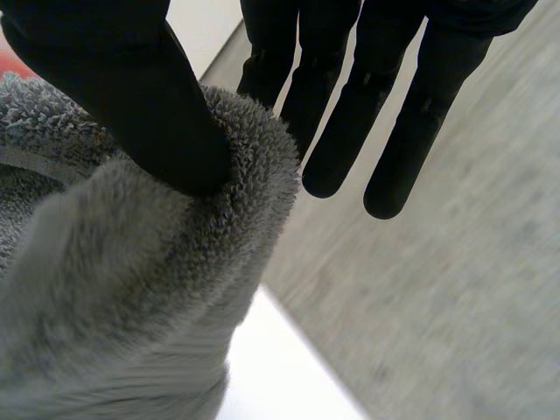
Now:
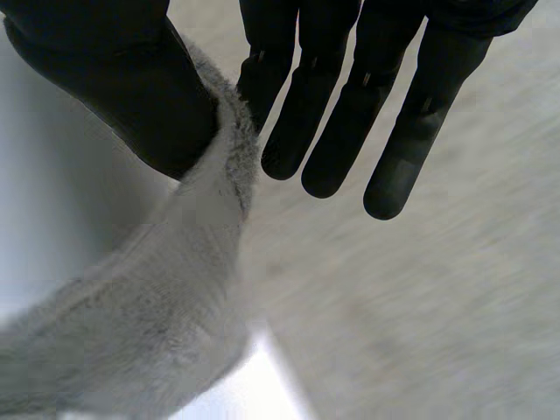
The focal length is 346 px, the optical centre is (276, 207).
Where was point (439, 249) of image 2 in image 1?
[545, 333]
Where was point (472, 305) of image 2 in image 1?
out of view
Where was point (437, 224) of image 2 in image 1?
[532, 307]
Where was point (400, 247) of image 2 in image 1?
[500, 336]
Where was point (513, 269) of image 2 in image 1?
out of view
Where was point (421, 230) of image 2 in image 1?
[517, 316]
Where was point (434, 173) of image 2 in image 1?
[511, 256]
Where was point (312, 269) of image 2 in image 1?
[415, 372]
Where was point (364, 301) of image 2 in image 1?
[480, 400]
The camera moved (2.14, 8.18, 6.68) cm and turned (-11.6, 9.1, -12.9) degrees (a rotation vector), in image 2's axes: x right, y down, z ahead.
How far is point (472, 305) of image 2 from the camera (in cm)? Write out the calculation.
In image 1: out of view, so can't triangulate
Depth: about 47.8 cm
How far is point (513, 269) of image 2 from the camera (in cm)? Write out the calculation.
In image 1: out of view, so can't triangulate
Depth: about 46.2 cm
